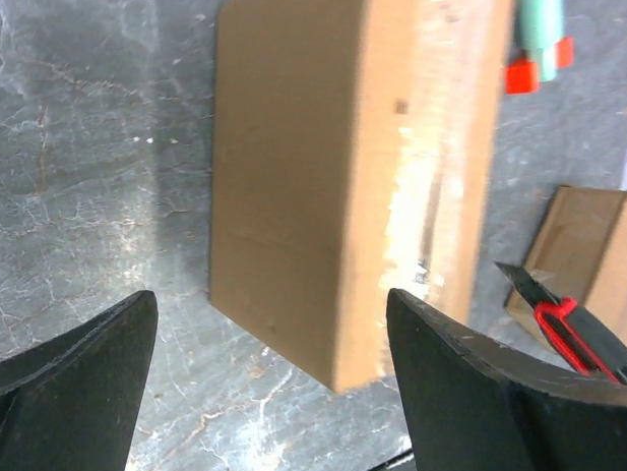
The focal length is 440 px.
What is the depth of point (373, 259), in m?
0.18
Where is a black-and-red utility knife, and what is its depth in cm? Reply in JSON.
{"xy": [596, 353], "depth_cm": 22.6}
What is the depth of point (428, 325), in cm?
10.8
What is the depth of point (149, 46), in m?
0.23
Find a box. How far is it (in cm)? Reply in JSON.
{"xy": [353, 145], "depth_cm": 16.4}
